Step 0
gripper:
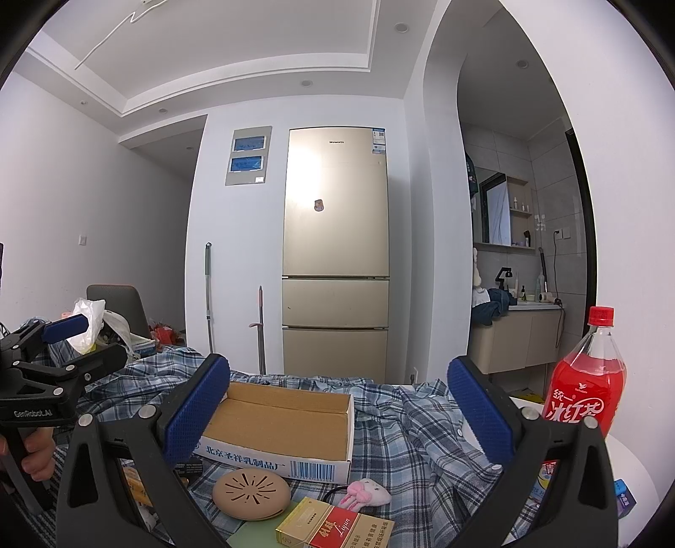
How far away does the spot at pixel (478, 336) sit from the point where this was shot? About 1.35 m.
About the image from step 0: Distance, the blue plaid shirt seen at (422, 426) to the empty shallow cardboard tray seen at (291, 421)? About 0.20 m.
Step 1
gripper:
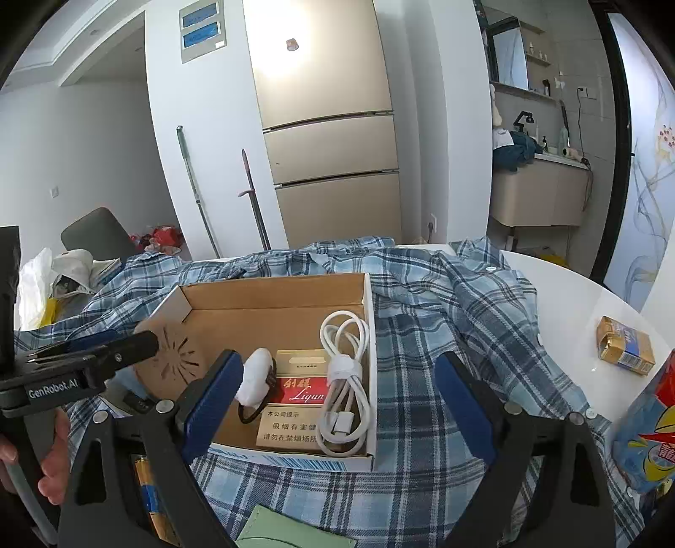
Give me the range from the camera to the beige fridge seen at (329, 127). About 0.88 m.
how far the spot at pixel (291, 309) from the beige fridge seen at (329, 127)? About 0.87 m.
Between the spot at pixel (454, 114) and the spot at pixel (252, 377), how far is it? About 1.22 m.
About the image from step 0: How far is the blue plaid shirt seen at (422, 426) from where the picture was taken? About 0.30 m.
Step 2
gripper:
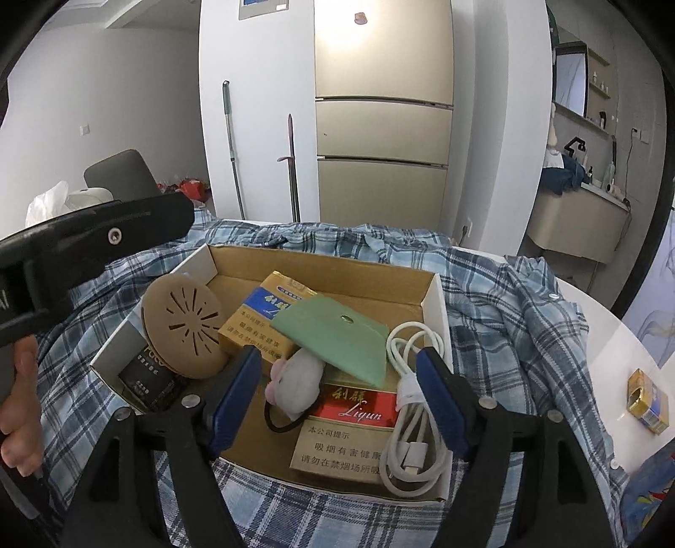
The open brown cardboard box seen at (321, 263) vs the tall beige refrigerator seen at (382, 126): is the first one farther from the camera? No.
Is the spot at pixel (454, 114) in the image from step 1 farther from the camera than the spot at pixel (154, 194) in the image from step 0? No.
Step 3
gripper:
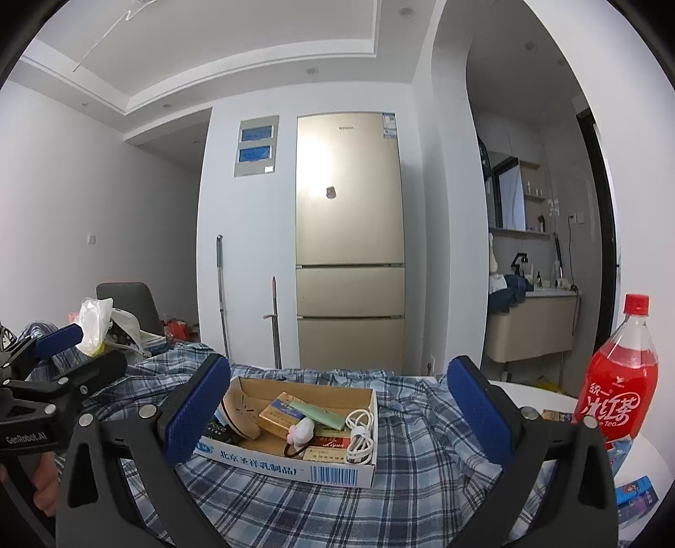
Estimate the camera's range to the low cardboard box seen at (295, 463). About 0.22 m.
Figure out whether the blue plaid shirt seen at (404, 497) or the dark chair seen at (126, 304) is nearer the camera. The blue plaid shirt.
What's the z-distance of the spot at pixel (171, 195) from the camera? About 2.86 m.
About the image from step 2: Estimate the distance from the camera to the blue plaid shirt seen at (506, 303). About 0.20 m.
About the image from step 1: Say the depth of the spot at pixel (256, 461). About 0.14 m.
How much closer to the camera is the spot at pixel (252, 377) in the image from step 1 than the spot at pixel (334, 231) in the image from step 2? 0.15 m.
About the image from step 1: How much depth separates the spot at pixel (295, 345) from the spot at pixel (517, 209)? About 0.84 m.
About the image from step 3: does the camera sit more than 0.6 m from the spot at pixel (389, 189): Yes.
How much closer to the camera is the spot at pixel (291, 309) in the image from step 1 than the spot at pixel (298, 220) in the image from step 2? 1.08 m.
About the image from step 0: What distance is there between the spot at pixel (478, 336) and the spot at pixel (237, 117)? About 2.43 m.
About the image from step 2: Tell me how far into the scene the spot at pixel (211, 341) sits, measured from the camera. About 0.17 m.
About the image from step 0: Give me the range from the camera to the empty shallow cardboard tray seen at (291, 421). About 0.37 m.
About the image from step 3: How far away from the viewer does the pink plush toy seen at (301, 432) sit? About 0.26 m.
